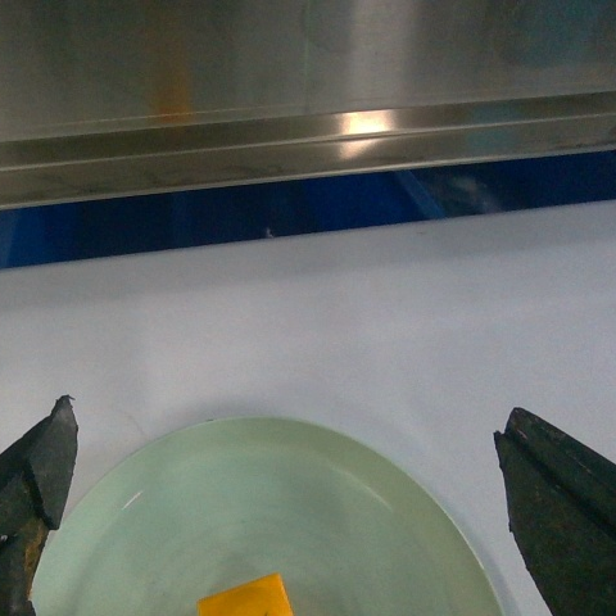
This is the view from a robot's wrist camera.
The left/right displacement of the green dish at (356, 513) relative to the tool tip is 41 mm to the right.
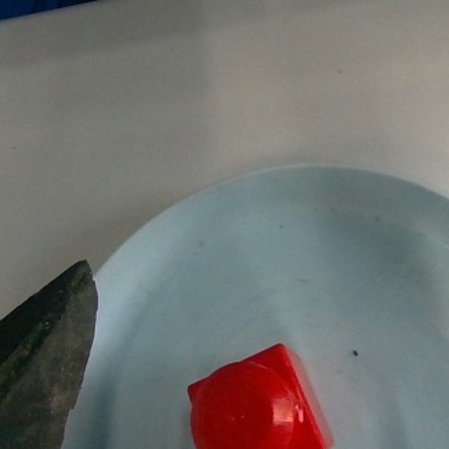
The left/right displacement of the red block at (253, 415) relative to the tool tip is 15 mm to the left.
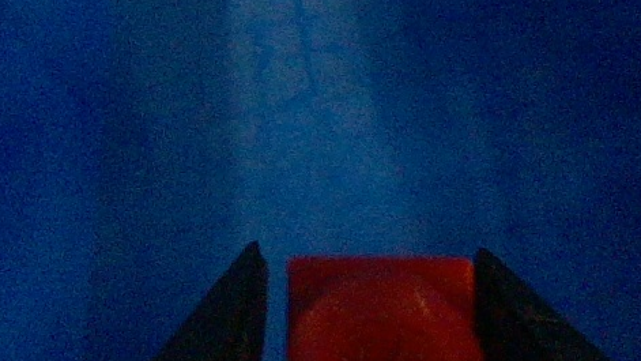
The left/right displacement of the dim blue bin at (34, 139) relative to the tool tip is 137 mm to the left.
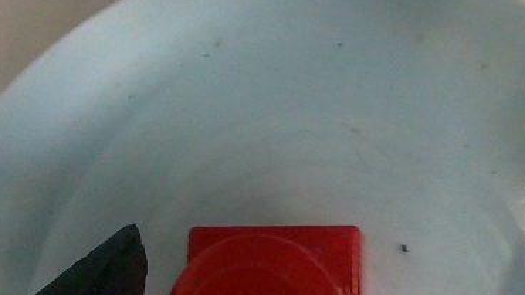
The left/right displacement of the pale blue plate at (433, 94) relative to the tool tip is 16 mm to the right.
